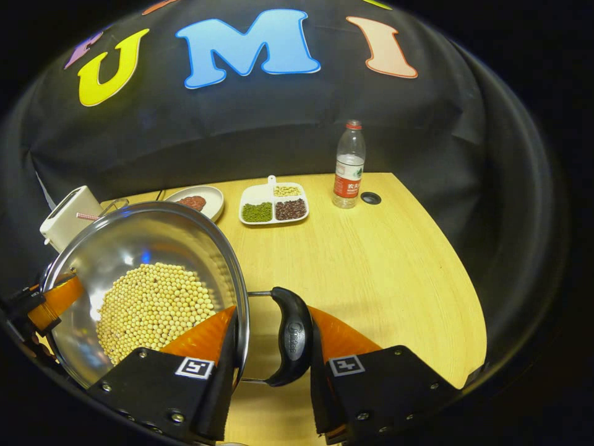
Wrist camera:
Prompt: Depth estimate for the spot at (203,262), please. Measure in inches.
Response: Around 7.1 in.

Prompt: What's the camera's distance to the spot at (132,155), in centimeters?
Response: Around 44.5 cm.

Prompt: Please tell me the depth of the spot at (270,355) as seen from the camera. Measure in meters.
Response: Around 0.213 m.

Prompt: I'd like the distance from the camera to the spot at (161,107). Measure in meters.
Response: Around 0.364 m.

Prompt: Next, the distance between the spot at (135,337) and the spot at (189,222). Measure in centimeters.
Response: Around 15.9 cm.

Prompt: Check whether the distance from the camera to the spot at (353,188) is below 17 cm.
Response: Nope.

